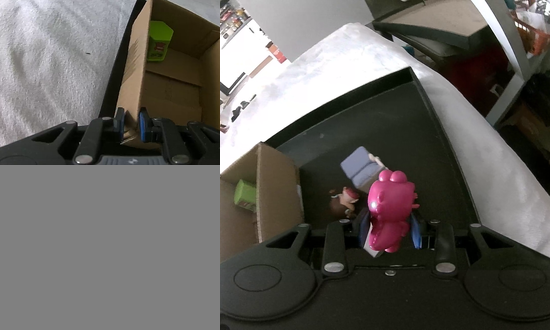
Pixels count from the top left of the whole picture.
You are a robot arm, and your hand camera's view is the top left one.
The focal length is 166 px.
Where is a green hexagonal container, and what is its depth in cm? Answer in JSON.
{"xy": [159, 42], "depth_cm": 23.4}
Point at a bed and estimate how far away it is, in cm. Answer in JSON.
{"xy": [34, 23], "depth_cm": 26.3}
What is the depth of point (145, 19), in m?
0.200
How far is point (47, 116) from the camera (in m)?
0.200
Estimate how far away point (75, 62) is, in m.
0.249
